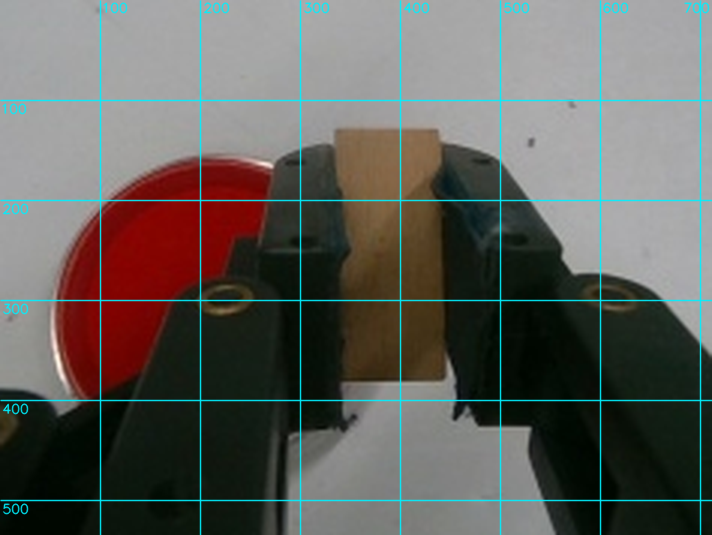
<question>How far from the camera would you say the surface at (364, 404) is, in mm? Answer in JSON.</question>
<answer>{"estimate_mm": 168}</answer>
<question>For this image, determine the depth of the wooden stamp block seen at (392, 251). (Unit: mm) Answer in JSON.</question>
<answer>{"estimate_mm": 104}</answer>
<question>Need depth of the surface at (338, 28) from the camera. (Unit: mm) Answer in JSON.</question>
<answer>{"estimate_mm": 197}</answer>
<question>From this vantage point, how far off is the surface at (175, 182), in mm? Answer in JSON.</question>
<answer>{"estimate_mm": 170}</answer>
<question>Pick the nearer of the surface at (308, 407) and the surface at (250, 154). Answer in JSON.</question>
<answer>{"estimate": "surface at (308, 407)"}</answer>
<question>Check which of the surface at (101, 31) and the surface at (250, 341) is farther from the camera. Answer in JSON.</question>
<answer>{"estimate": "surface at (101, 31)"}</answer>
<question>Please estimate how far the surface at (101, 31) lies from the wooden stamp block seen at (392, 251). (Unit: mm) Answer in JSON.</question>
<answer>{"estimate_mm": 143}</answer>
